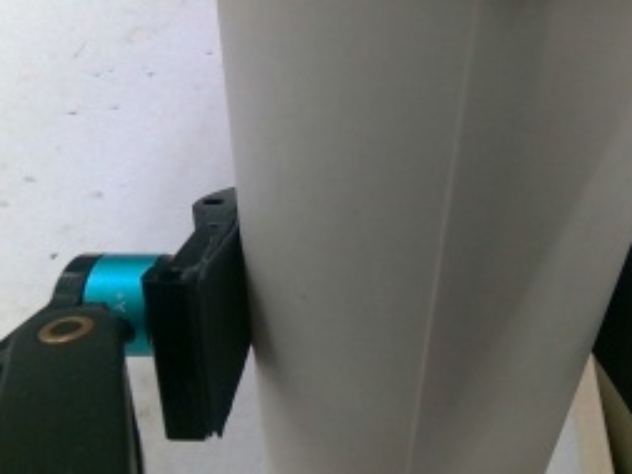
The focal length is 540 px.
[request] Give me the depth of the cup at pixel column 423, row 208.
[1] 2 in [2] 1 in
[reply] [1] 2 in
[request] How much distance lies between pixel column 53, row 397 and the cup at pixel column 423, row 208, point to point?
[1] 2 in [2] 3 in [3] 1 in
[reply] [1] 2 in
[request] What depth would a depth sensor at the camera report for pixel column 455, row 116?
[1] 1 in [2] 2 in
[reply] [2] 2 in
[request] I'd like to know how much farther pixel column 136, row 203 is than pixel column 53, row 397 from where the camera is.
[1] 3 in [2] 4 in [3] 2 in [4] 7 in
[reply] [4] 7 in
